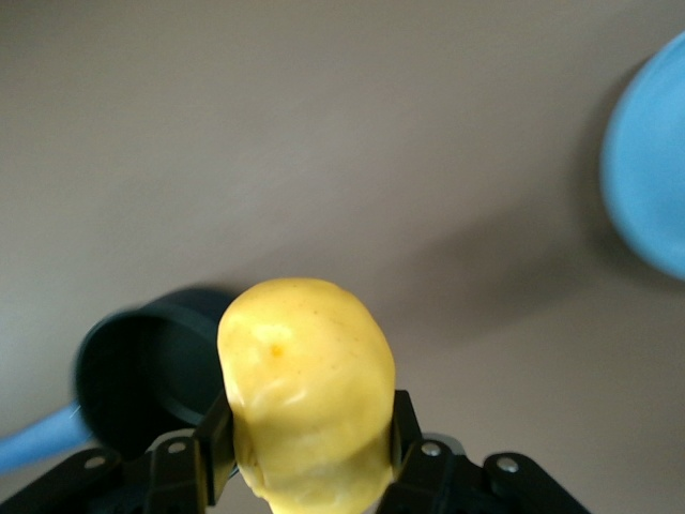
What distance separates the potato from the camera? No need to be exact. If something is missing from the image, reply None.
12 cm
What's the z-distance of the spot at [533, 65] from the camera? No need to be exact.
32 cm
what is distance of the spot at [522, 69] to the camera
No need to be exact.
32 cm
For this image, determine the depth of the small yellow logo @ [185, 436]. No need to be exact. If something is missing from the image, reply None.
None
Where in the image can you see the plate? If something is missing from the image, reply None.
[644, 192]
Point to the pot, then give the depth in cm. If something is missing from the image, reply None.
[151, 377], 42 cm
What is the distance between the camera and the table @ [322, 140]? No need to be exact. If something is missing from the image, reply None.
36 cm
